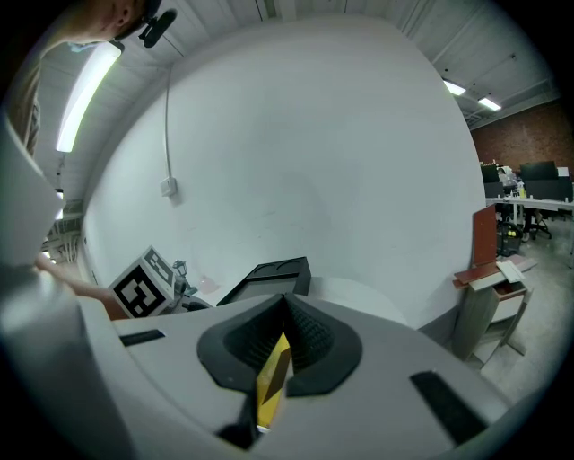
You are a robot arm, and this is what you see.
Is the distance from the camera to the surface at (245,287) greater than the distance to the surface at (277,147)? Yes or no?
No.
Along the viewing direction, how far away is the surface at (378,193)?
502mm.
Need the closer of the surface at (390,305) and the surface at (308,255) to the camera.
The surface at (390,305).
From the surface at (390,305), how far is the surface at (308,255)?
370mm.
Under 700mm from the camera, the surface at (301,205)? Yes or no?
Yes.
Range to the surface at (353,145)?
491mm.
